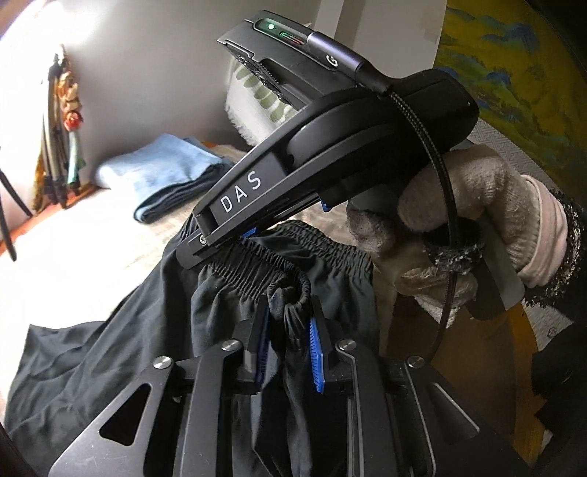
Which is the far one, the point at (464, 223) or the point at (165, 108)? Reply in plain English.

Depth comparison of the point at (464, 223) and the point at (165, 108): the farther is the point at (165, 108).

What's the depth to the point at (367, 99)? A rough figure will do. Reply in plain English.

The z-distance from the camera to the point at (367, 99) is 2 inches.

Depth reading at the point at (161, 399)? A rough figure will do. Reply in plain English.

The point at (161, 399) lies at roughly 2 inches from the camera.

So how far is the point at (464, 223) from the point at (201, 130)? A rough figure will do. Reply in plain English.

The distance of the point at (464, 223) from the point at (201, 130) is about 25 inches.

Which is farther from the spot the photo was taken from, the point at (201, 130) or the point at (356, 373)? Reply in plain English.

Between the point at (201, 130) and the point at (356, 373), the one lying at greater depth is the point at (201, 130).

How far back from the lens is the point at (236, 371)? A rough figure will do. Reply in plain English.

Measured from the camera, the point at (236, 371) is 3 inches away.

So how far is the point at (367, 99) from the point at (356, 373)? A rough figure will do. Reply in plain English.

Measured in 3D, the distance from the point at (367, 99) to the point at (356, 373) is 3 inches.

